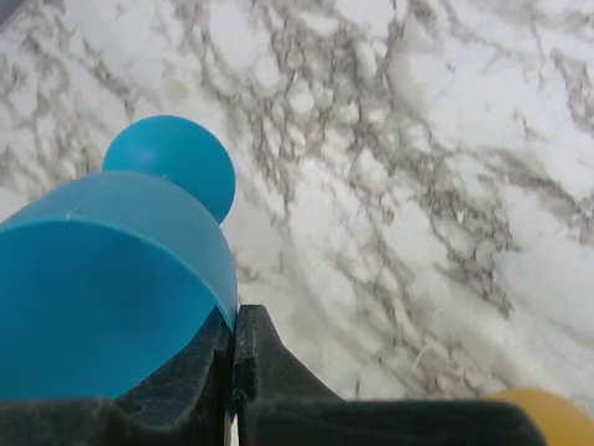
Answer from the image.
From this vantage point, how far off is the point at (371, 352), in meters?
0.420 meters.
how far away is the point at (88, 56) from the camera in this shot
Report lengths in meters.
0.501 meters.
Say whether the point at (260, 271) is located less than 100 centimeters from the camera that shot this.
Yes.
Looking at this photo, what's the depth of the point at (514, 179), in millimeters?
412 millimeters.
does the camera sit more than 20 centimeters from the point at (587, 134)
Yes.
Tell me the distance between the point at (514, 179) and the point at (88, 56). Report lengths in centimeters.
42.7 centimeters.
